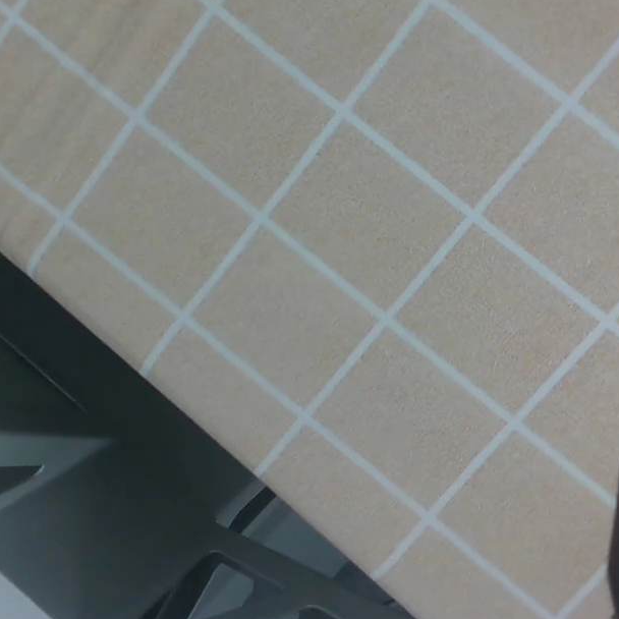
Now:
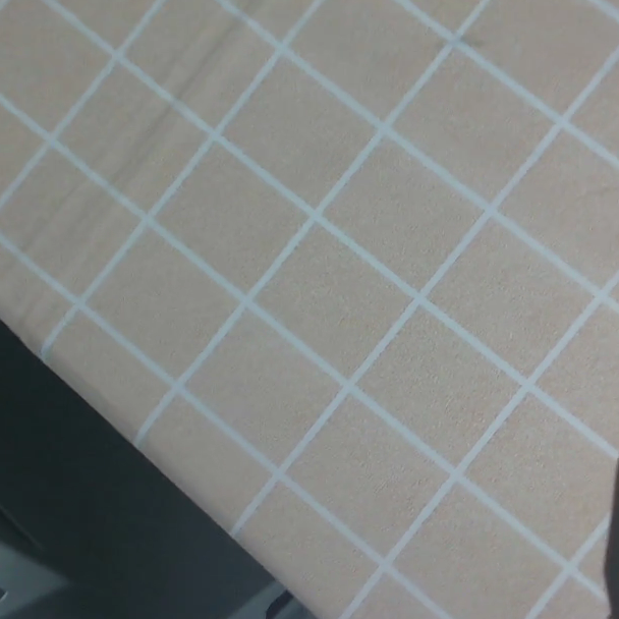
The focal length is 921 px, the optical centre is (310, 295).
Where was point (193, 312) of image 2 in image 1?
[199, 230]
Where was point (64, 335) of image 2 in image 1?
[50, 255]
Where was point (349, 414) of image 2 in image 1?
[386, 352]
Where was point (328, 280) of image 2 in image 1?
[360, 193]
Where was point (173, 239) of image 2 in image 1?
[170, 141]
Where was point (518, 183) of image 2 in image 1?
[608, 66]
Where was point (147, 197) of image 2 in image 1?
[134, 88]
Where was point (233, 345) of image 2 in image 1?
[248, 270]
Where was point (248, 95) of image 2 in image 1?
out of view
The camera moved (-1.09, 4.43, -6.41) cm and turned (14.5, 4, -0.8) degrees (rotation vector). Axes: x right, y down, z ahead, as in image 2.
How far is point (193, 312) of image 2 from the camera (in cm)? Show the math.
Match in image 1: (199, 230)
Lens distortion: small
Without the rotation = (199, 230) rotated by (-14.5, -4, 0.8) degrees = (130, 464)
Disparity in y = 464 - 312 = 152 px
Pixels from centre = 464 - 295 = 169 px
Depth = (focal length × move down - pixels from centre × move ahead) / disparity = (921 × 4.43 - 169 × (-6.41)) / 152 = (4080.03 - (-1083.29)) / 152 = 5163.32 / 152 = 34.0 cm
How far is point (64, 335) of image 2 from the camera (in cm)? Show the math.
Match in image 1: (50, 255)
Lens distortion: small
Without the rotation = (50, 255) rotated by (-14.5, -4, 0.8) degrees = (-29, 489)
Disparity in y = 489 - 335 = 154 px
Pixels from centre = 489 - 295 = 194 px
Depth = (focal length × move down - pixels from centre × move ahead) / disparity = (921 × 4.43 - 194 × (-6.41)) / 154 = (4080.03 - (-1243.54)) / 154 = 5323.57 / 154 = 34.6 cm
